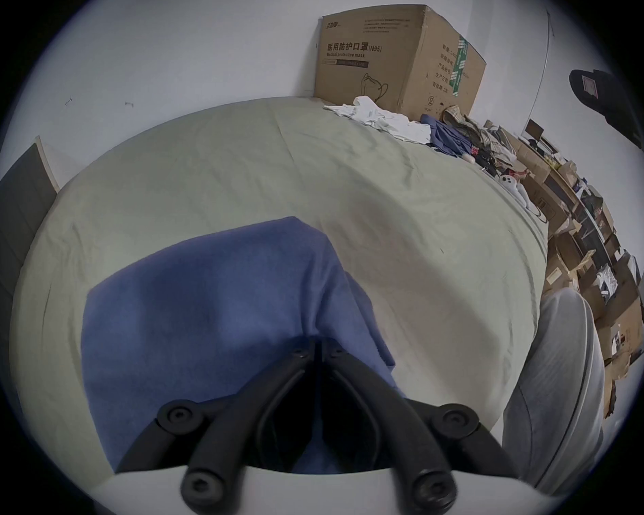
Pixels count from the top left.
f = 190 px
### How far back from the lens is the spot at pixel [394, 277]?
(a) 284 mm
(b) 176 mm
b

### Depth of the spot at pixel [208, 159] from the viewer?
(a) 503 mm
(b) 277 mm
b

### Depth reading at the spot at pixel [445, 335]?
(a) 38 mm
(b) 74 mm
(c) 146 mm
c

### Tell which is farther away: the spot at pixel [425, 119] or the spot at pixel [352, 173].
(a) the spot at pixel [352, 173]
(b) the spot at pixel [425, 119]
b

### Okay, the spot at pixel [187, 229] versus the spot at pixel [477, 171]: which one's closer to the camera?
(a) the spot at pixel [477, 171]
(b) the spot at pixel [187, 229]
b

